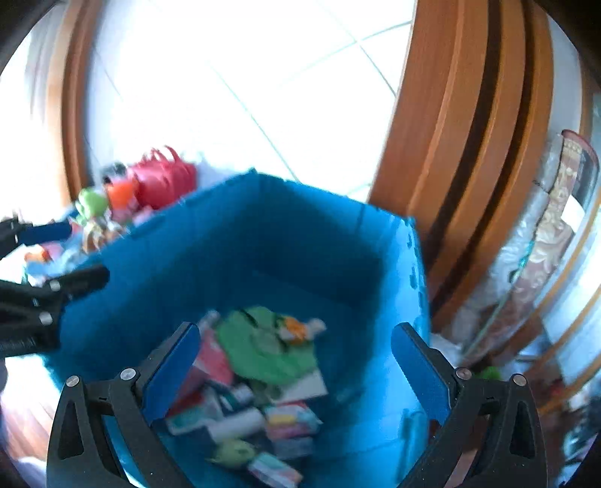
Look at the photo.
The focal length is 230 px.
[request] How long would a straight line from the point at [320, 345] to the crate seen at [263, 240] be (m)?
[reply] 0.297
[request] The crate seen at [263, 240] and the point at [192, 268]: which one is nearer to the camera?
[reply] point at [192, 268]
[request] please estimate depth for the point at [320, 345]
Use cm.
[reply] 50.1
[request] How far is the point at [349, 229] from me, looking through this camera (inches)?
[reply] 18.7
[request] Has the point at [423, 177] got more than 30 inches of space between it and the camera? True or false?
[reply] False.
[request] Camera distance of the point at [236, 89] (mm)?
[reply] 576
